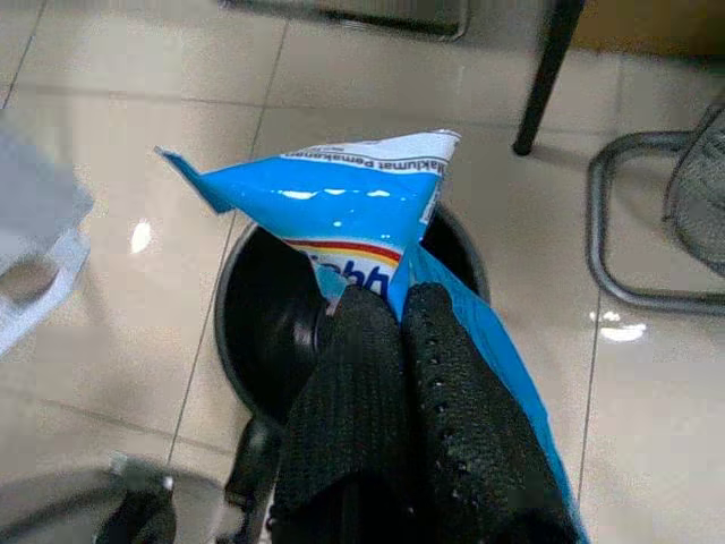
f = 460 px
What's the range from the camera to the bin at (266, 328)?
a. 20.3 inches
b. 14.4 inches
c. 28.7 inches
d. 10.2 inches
a

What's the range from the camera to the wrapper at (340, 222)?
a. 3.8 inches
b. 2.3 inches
a

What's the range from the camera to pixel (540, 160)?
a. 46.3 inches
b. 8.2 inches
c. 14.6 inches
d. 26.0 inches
d

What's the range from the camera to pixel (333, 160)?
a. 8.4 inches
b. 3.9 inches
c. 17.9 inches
b

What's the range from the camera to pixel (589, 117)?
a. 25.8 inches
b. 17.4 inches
a

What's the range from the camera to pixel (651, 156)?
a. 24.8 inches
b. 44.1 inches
a

